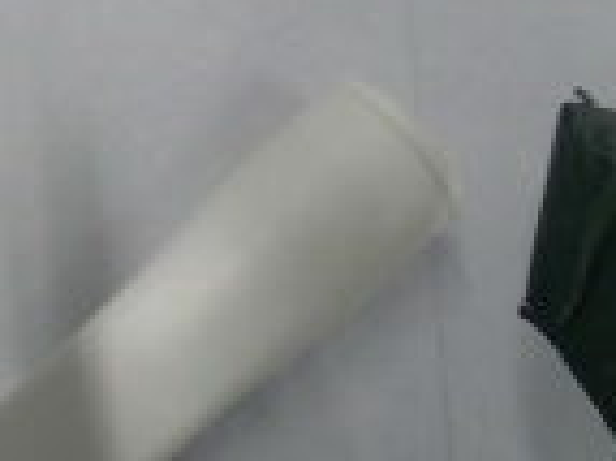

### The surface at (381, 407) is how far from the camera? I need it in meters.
Roughly 0.138 m.

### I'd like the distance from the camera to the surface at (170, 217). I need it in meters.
About 0.134 m from the camera.

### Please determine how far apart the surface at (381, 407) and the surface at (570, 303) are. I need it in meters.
I get 0.039 m.

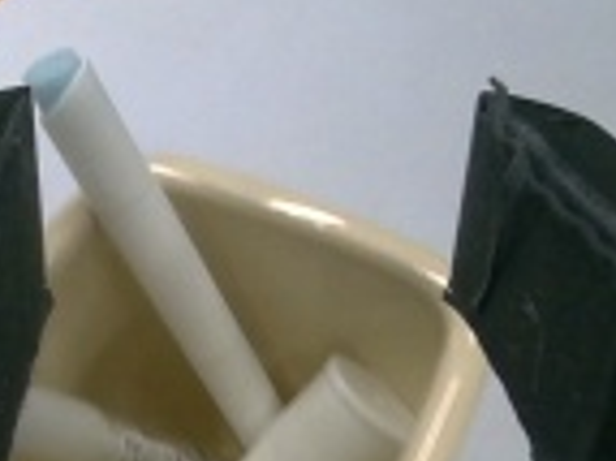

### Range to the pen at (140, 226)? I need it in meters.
Around 0.162 m.

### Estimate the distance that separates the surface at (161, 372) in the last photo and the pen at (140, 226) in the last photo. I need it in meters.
Approximately 0.052 m.

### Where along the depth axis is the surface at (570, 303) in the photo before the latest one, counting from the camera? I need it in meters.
Somewhere near 0.107 m.

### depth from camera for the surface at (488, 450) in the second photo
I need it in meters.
Its depth is about 0.270 m.

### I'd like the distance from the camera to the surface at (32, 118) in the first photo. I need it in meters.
Looks like 0.133 m.

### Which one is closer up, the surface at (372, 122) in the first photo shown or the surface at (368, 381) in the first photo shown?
The surface at (372, 122) in the first photo shown is closest.

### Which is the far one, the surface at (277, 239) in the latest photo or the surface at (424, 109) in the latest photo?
The surface at (424, 109) in the latest photo, I'd say.

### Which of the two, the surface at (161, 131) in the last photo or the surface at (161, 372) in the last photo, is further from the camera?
The more distant is the surface at (161, 131) in the last photo.

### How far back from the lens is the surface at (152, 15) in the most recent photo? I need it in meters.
Close to 0.393 m.

